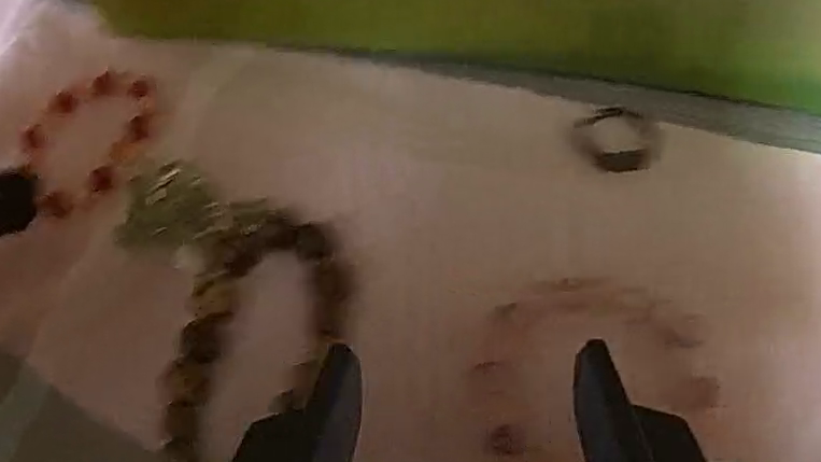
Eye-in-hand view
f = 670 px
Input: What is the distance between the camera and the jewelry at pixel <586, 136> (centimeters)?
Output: 18.2
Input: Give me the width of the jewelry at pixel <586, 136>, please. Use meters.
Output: 0.024
